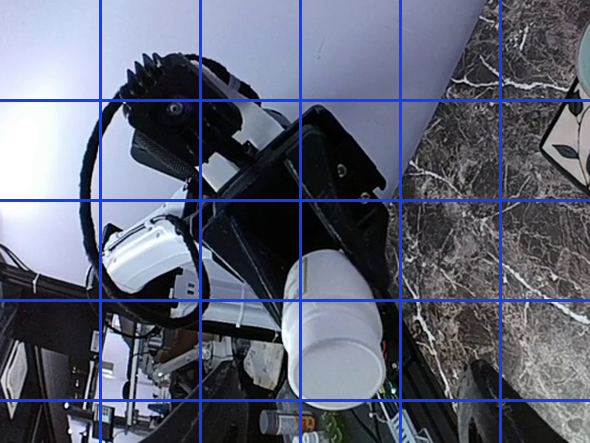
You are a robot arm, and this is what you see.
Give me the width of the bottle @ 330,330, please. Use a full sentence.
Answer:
The physical width of the bottle @ 330,330 comes out to 3.2 centimeters.
